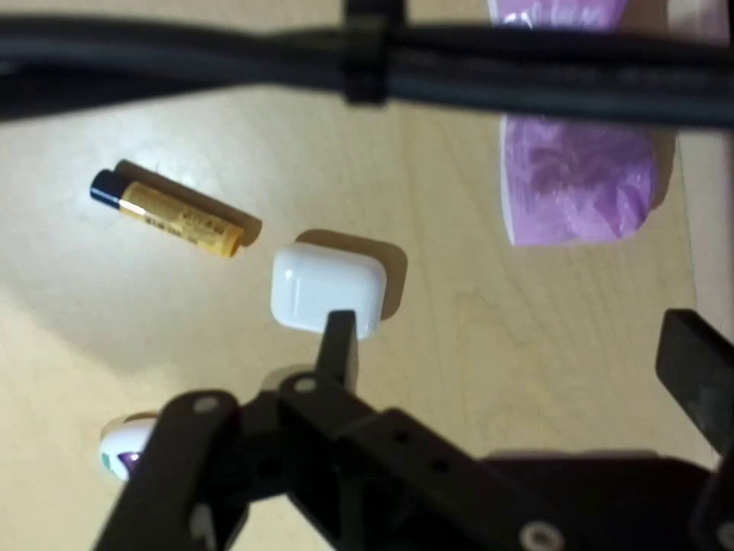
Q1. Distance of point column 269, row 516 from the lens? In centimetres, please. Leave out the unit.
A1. 36.1

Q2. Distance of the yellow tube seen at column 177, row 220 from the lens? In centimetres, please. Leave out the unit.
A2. 26.0

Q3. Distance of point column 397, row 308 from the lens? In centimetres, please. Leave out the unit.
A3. 27.9

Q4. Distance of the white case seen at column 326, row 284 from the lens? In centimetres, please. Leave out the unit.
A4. 25.7

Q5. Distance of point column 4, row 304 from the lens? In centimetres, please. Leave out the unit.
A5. 31.8

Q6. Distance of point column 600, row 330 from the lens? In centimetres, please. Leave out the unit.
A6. 26.6

